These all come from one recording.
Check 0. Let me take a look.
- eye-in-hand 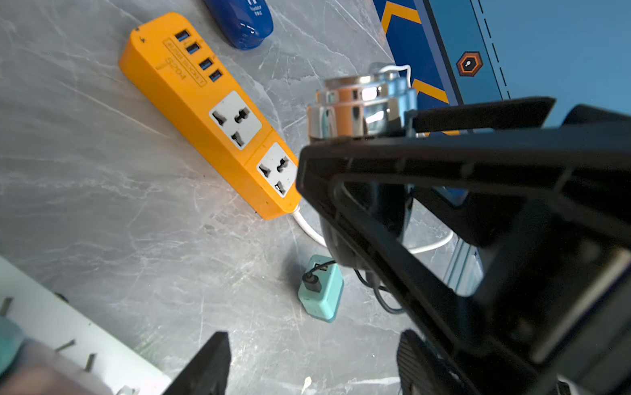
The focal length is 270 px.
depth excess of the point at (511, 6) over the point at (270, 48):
18.1 centimeters
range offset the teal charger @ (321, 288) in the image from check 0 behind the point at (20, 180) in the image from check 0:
10.2 centimeters
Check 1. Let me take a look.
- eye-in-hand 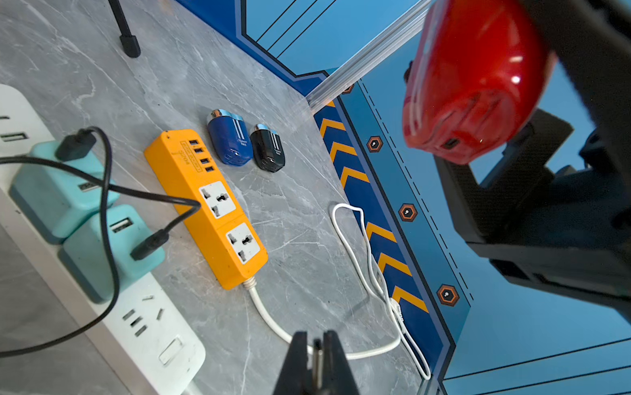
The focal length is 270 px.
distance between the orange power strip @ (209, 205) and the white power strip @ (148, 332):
11.4 centimeters
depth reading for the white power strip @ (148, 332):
18.6 centimeters
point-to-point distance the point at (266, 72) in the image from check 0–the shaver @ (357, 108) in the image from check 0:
23.2 centimeters
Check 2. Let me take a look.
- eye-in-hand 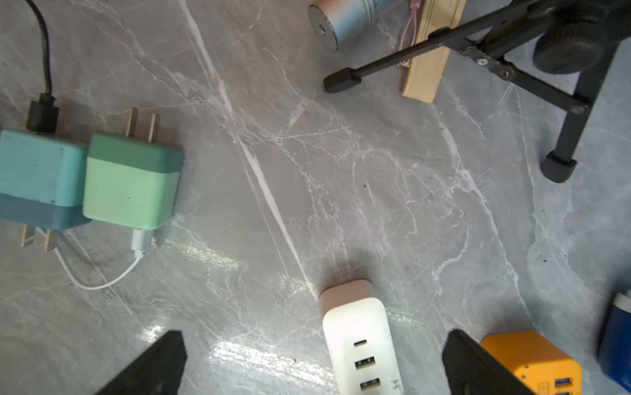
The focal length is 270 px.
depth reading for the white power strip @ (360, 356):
17.0 centimeters
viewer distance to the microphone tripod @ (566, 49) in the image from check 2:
10.3 centimeters
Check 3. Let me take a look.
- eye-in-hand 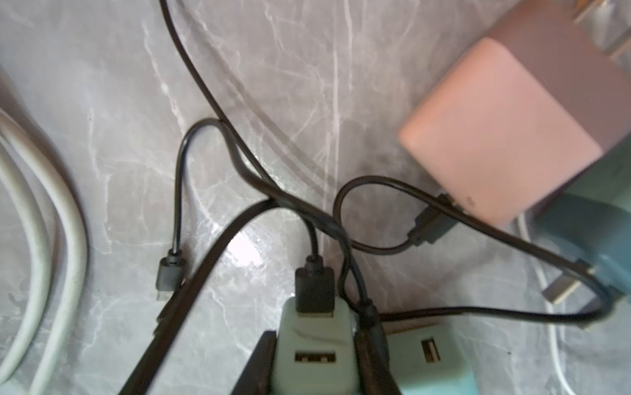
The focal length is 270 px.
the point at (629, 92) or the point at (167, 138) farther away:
the point at (167, 138)
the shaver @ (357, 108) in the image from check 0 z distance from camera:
8.3 centimeters
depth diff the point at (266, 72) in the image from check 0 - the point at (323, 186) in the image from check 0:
19.7 centimeters
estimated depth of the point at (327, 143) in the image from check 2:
18.0 centimeters
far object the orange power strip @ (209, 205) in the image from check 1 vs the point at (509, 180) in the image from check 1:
the orange power strip @ (209, 205) in the image from check 1
